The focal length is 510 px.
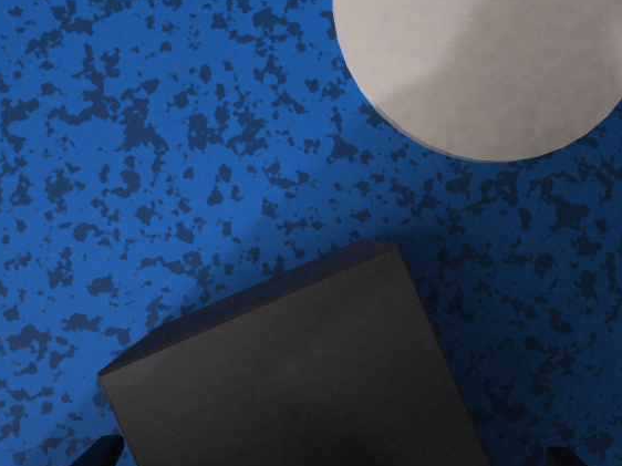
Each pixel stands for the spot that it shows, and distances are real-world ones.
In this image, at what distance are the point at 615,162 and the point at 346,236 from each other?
3.25 inches

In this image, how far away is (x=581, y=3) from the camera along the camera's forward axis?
144 millimetres

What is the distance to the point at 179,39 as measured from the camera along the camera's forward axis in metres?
0.141

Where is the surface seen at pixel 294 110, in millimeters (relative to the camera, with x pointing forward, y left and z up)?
(143, 5, 34)

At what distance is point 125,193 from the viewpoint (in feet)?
0.460

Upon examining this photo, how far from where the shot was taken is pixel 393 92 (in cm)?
14.0

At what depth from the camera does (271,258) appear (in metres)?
0.143

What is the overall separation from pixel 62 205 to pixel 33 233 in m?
0.010

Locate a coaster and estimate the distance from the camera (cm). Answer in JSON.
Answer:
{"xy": [493, 48], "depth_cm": 14.2}

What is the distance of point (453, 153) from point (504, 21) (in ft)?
0.132

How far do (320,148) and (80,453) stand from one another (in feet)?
0.344

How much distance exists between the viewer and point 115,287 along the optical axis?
0.459 ft

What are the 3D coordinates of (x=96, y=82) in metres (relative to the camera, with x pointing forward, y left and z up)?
(0.140, 0.058, 0.041)

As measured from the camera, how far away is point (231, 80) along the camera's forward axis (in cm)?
14.2

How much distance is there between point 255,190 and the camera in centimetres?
14.2
